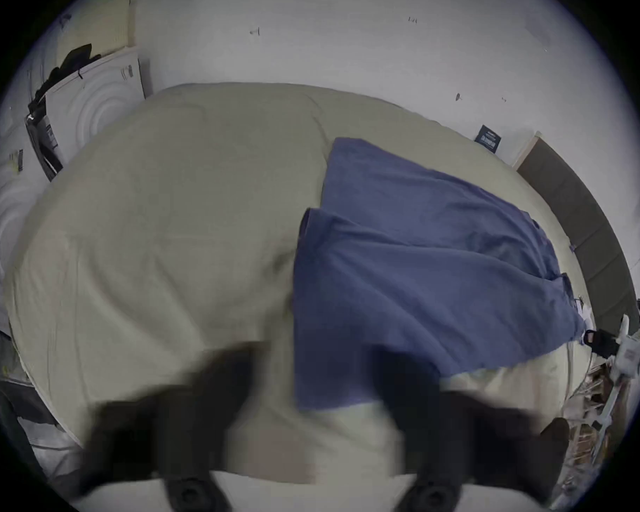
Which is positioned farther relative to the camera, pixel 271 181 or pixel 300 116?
pixel 300 116

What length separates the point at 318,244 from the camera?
0.178 meters

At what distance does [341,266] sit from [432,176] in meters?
0.260

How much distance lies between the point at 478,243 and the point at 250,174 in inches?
12.46

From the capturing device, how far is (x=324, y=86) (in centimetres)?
69.3

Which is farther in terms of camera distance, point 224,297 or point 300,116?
point 300,116

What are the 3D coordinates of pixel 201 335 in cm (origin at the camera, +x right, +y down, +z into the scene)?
(-8.9, 6.0, 12.5)

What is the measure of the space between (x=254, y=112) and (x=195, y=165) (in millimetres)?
224

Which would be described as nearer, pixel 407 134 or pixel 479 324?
pixel 479 324

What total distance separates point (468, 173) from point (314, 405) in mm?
547

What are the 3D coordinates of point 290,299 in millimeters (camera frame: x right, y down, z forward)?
(-23, 34, 152)

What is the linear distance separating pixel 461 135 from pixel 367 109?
0.601 meters

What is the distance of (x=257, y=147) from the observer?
0.846 feet

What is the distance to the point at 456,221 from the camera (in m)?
0.238

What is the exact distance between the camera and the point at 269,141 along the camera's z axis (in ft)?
0.893

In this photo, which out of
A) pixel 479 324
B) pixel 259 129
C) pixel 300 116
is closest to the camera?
pixel 479 324

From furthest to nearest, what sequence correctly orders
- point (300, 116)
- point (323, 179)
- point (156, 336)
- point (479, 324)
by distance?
point (300, 116) > point (323, 179) > point (479, 324) > point (156, 336)

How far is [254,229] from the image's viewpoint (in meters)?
0.179

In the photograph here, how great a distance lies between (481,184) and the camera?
364 mm

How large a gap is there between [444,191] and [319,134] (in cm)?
22.9

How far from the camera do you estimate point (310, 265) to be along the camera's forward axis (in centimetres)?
16.8

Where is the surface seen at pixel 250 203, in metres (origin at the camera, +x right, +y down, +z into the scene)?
(-0.073, -0.055, 0.195)

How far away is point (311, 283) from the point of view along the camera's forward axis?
0.161 meters
